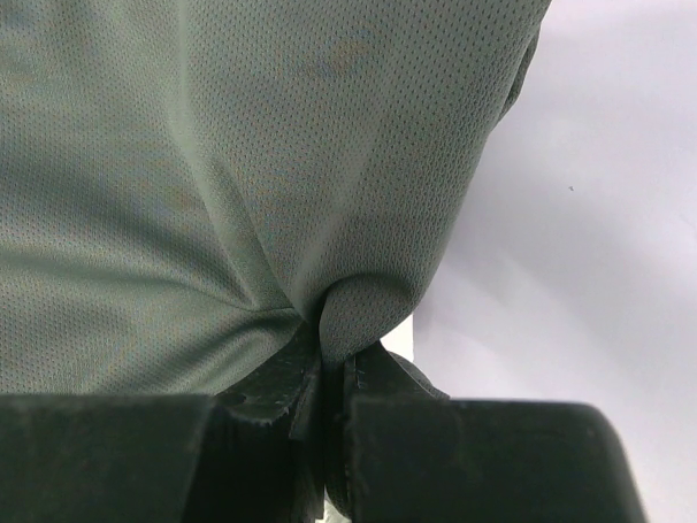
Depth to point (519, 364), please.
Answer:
22.9 cm.
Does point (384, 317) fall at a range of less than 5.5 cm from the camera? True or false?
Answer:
False.
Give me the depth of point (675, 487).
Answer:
16.8 cm.
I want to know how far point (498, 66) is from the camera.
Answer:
9.7 cm.
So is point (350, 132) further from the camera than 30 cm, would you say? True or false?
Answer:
False.
